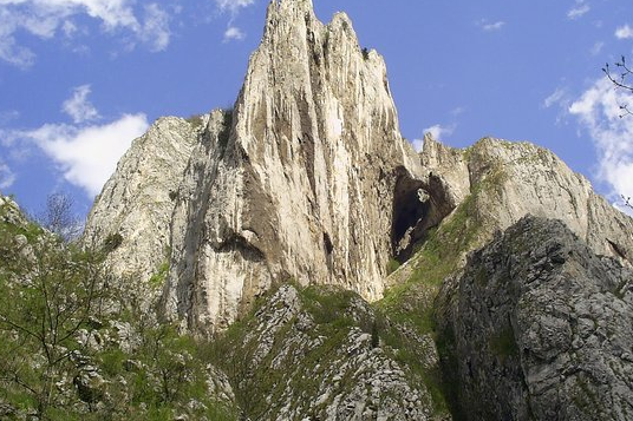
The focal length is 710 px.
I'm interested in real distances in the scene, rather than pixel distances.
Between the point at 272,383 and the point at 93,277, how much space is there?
1489 centimetres

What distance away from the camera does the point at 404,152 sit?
64736 mm

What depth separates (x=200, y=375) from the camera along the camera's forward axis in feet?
77.8

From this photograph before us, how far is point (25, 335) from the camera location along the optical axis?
62.0 ft

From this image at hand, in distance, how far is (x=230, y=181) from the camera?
46.7 m

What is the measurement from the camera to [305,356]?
35.4 m

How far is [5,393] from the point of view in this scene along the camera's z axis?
16.0m

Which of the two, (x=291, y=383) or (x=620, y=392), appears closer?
(x=620, y=392)

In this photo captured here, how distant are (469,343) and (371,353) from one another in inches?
198

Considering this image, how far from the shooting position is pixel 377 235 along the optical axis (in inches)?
2324

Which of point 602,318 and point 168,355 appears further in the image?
point 602,318

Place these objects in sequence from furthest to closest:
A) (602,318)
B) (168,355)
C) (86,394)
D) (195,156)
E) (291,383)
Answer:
(195,156) → (291,383) → (602,318) → (168,355) → (86,394)

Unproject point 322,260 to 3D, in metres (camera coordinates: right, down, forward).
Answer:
(0.46, 3.43, 49.32)

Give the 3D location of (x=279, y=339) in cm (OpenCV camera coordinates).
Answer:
(-194, 673, 3740)

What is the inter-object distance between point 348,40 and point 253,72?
14880 mm

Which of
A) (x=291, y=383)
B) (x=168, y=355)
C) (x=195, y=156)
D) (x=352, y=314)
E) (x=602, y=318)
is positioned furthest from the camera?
(x=195, y=156)

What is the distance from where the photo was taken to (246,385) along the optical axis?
34006 millimetres

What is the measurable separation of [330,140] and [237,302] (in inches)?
718

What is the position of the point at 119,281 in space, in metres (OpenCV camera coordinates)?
(-7.60, 2.74, 27.81)

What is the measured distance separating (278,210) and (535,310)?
2109 cm

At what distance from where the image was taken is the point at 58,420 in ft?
52.7

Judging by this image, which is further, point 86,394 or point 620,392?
point 620,392

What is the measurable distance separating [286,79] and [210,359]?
25.5 metres
